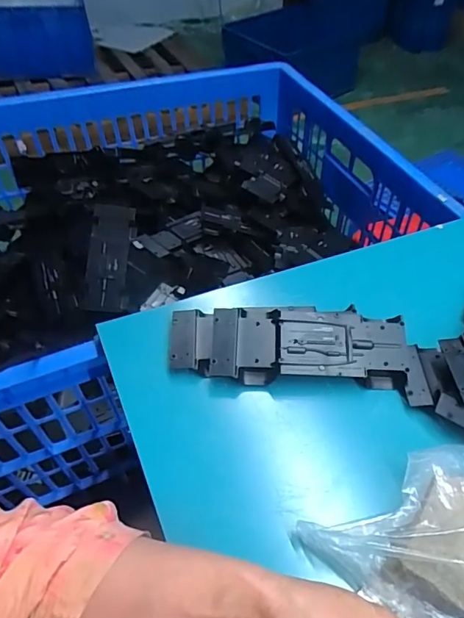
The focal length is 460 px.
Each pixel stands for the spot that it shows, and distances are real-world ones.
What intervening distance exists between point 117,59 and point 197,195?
1863 millimetres

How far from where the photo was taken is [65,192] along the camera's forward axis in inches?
35.20

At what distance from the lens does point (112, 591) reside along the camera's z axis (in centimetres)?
27.1

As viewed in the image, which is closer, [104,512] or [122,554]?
[122,554]

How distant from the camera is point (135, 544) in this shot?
293 mm

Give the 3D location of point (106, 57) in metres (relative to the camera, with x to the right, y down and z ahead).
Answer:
(-0.547, -1.131, 2.274)

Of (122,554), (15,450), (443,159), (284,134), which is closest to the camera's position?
(122,554)

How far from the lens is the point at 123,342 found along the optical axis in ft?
1.584

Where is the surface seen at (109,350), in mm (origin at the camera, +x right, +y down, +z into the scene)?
(-120, 44, 477)

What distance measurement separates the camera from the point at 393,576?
0.307 metres

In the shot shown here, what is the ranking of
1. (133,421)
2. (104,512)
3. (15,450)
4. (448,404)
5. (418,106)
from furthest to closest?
1. (418,106)
2. (15,450)
3. (133,421)
4. (448,404)
5. (104,512)

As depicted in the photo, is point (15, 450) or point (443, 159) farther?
point (443, 159)

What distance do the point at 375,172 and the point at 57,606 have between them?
76.4 cm

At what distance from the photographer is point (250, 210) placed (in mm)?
890

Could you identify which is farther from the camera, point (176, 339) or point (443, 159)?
point (443, 159)

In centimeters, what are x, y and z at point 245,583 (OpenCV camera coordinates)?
(0.8, 15.9, 25.4)

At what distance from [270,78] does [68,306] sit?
600 millimetres

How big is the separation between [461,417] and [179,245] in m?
0.597

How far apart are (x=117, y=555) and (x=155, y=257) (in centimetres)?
61.7

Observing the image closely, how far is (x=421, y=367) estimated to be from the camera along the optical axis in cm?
44.1

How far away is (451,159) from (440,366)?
4.341 ft

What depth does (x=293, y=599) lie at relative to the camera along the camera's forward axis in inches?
9.39

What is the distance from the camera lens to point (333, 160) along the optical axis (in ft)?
3.033
